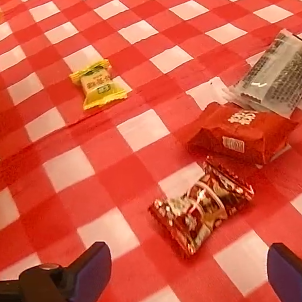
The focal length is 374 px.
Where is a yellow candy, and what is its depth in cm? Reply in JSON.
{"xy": [99, 83], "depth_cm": 26.2}
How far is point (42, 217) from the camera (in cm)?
20.9
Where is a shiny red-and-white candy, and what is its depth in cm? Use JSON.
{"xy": [201, 207], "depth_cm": 19.3}
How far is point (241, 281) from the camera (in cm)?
18.3
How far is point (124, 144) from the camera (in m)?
0.237
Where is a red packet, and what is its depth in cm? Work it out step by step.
Position in the image: (241, 133)
Endpoints: (235, 160), (245, 109)
Size in the image = √((245 − 235)² + (160 − 109)²) = 52 px
Actual size ≈ 3.1 cm
Depth = focal length × actual size / size in the image = 374 × 3.1 / 52 = 22.3 cm
